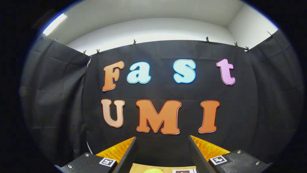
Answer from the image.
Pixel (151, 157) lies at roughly twenty-seven inches from the camera.
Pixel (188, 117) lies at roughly twenty-eight inches from the camera.
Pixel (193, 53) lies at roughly thirty-four inches from the camera.
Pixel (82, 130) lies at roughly thirty-six inches from the camera.
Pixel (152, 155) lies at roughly twenty-seven inches from the camera.
